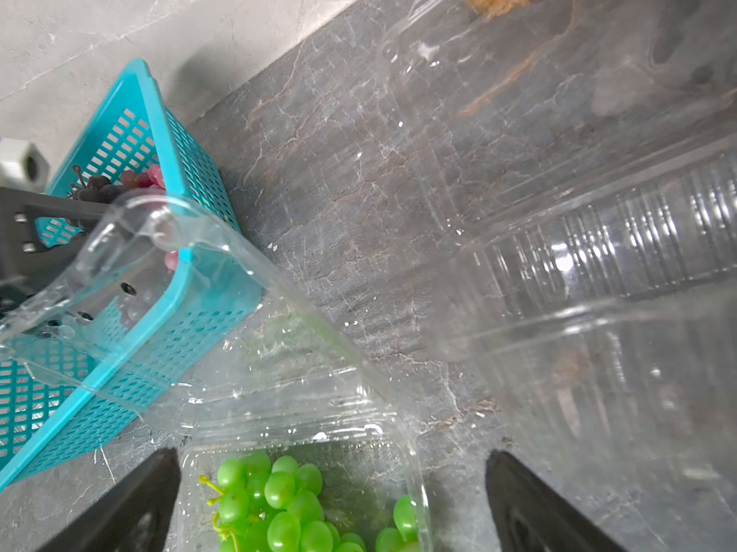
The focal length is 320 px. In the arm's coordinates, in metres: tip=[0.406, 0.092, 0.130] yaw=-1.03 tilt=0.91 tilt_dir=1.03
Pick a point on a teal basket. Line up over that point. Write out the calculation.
Teal basket: at (127, 134)
Going straight down, the gripper lands at: (440, 428)
Offset right in the picture ≈ -0.276 m
Offset up in the picture ≈ 0.258 m
Picture right, in the arm's axes = (cos(yaw), sin(yaw)) = (cos(-1.03), sin(-1.03)) = (0.515, -0.857)
Picture up, in the arm's axes = (-sin(yaw), cos(yaw)) = (0.857, 0.515)
Move = offset right * picture right + offset up * picture up = -0.276 * (0.515, -0.857) + 0.258 * (0.857, 0.515) = (0.079, 0.369) m
New position = tip + move = (0.406, 0.092) + (0.079, 0.369) = (0.485, 0.461) m
Distance to move = sqrt(0.079^2 + 0.369^2) = 0.377 m
Lined up to begin with (within 0.02 m)? 0.377 >= 0.02, so no
